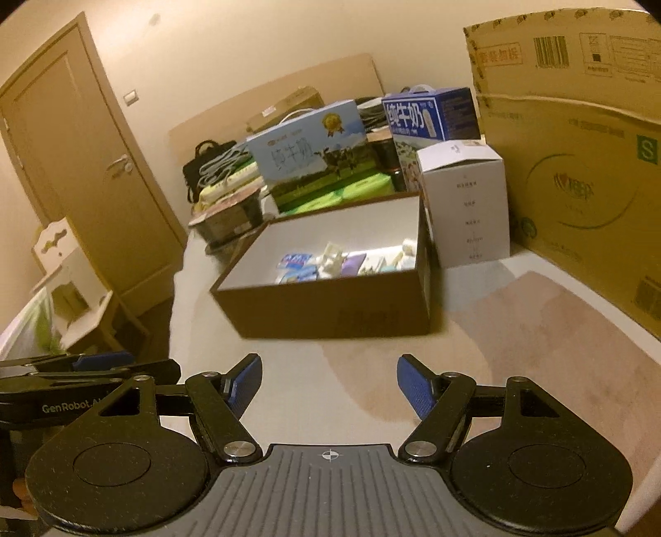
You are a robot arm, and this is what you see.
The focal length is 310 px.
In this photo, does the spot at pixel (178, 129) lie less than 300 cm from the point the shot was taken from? Yes
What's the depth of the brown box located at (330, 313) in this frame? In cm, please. Approximately 44.2 cm
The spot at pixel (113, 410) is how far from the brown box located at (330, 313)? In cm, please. Approximately 38.2 cm
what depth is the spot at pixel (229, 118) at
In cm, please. Approximately 151.4 cm
